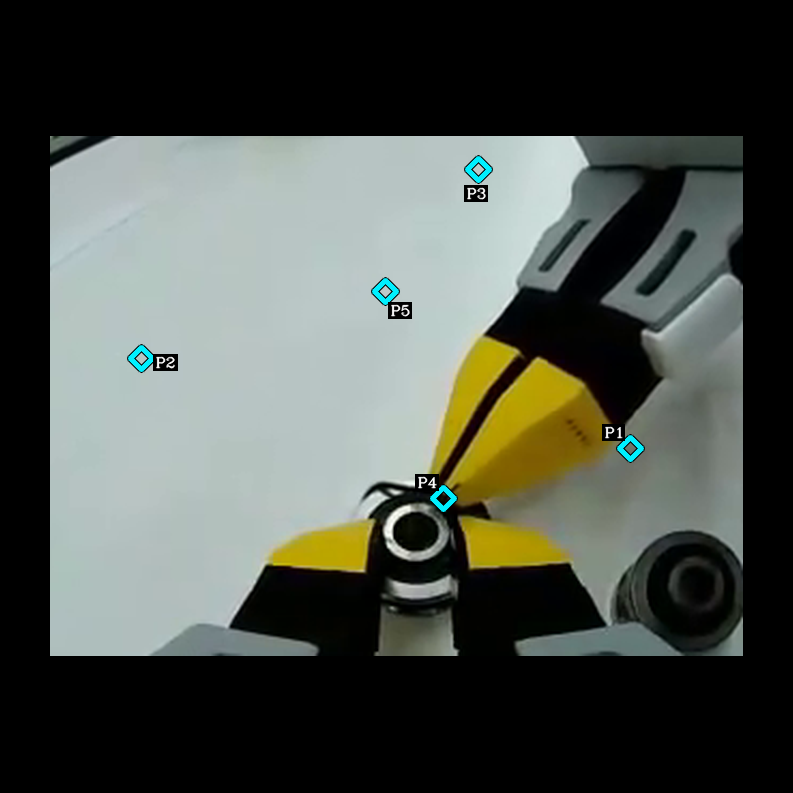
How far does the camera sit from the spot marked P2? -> around 22.2 centimetres
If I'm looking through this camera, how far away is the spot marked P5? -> around 25.2 centimetres
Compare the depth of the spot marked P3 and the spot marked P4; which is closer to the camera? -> the spot marked P4
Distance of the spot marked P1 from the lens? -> around 16.6 centimetres
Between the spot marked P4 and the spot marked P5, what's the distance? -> around 15.0 centimetres
